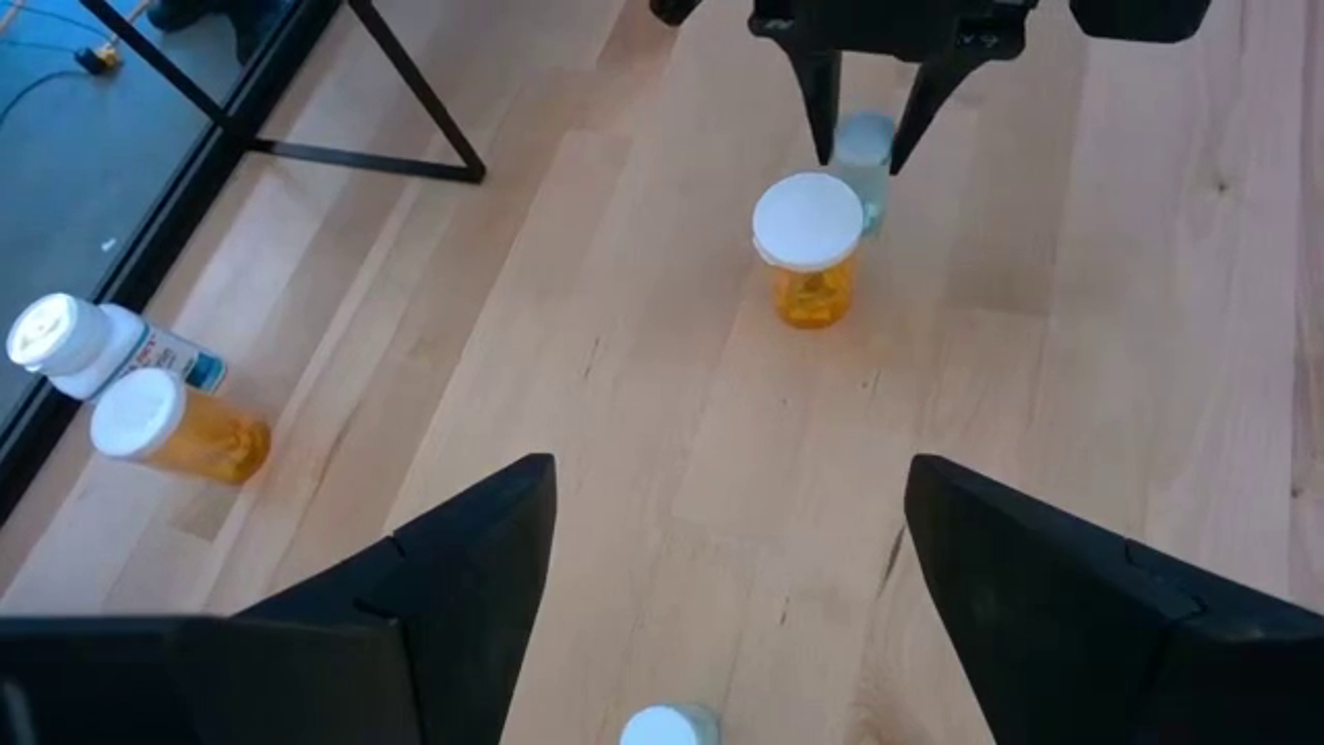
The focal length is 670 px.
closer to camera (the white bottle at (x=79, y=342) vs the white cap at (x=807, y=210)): The white cap.
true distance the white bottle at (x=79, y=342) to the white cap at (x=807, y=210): 35.7 centimeters.
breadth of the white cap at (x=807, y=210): 4.5 centimeters.
